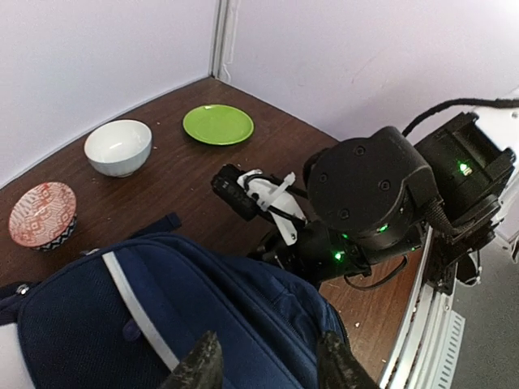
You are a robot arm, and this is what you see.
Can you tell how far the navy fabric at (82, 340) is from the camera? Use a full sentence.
The navy fabric at (82, 340) appears at a camera distance of 0.151 m.
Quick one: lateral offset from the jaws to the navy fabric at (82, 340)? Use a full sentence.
The lateral offset of the navy fabric at (82, 340) from the gripper fingertips is 0.137 m to the left.
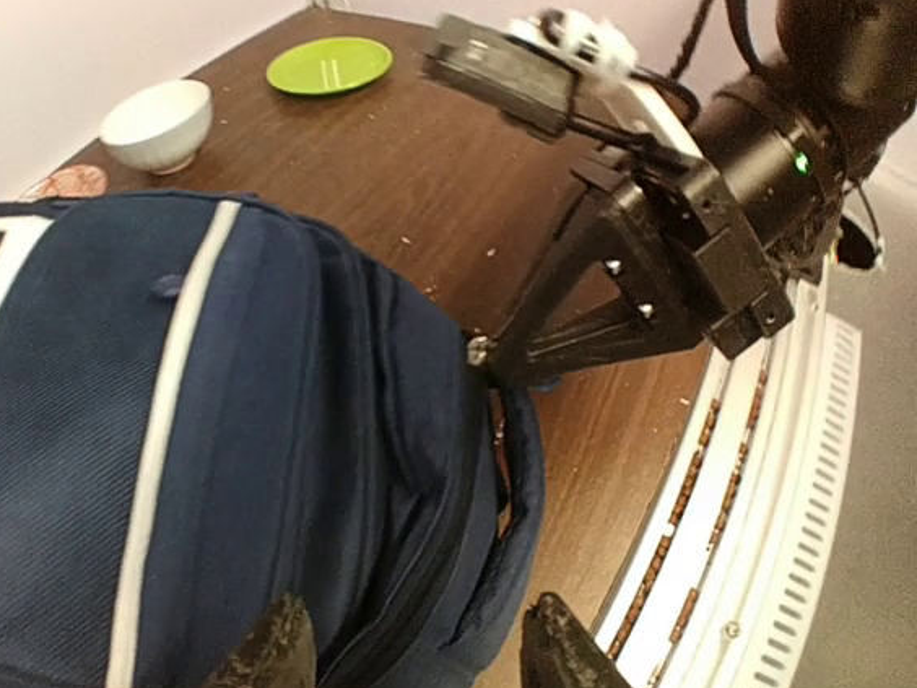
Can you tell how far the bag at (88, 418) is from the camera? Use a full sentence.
The bag appears at a camera distance of 0.167 m.
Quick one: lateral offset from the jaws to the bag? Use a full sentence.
The lateral offset of the bag from the gripper fingertips is 0.114 m to the left.
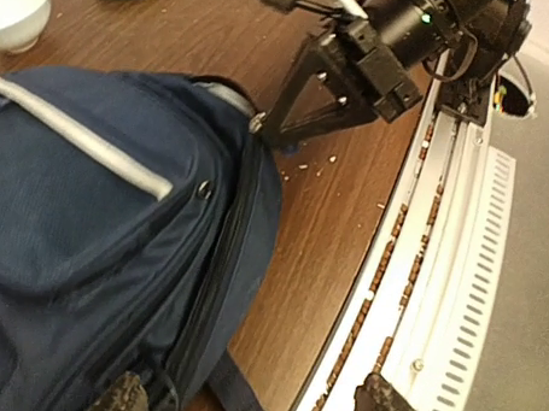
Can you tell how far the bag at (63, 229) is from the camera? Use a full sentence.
The bag at (63, 229) appears at a camera distance of 0.199 m.
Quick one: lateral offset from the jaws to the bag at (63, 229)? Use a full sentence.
The lateral offset of the bag at (63, 229) from the gripper fingertips is 0.099 m to the left.
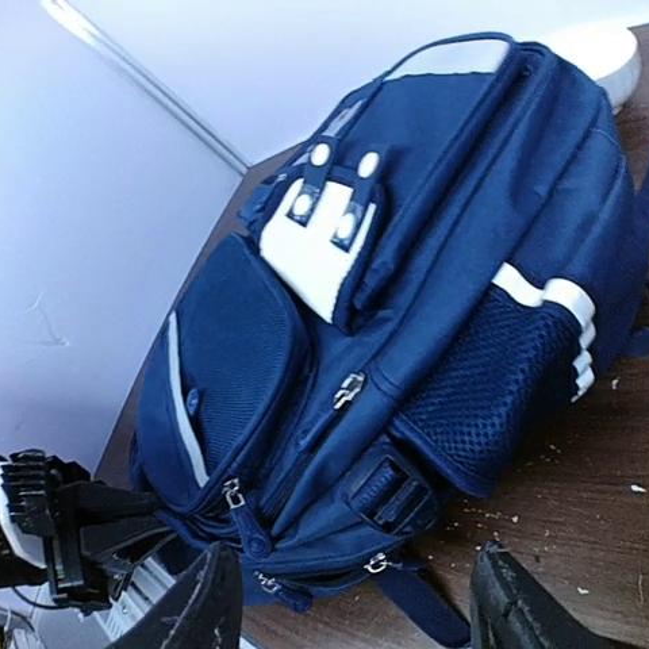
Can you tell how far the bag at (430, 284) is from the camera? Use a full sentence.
The bag at (430, 284) appears at a camera distance of 0.195 m.
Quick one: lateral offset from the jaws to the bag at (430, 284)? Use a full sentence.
The lateral offset of the bag at (430, 284) from the gripper fingertips is 0.034 m to the right.
